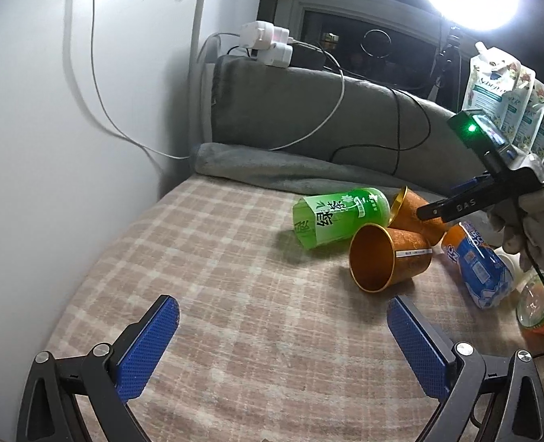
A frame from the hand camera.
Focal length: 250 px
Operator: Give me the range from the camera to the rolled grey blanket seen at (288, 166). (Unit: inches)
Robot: 14.9 in
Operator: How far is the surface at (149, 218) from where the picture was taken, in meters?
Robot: 0.300 m
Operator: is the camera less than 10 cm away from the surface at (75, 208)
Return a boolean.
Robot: false
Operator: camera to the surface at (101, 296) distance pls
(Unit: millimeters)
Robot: 192 mm
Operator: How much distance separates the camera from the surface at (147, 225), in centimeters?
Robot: 28.9 cm
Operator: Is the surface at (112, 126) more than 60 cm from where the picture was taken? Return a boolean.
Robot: false
